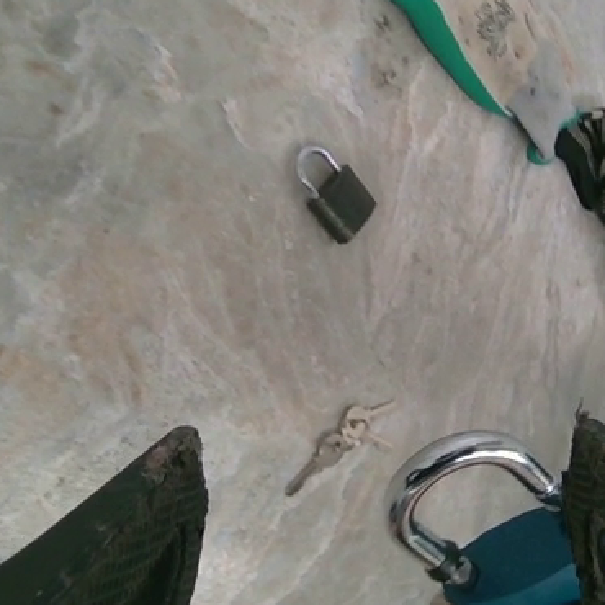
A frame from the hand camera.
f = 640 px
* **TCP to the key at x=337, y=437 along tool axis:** 0.172 metres.
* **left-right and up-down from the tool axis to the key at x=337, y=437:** Left 0.022 metres; down 0.167 metres.
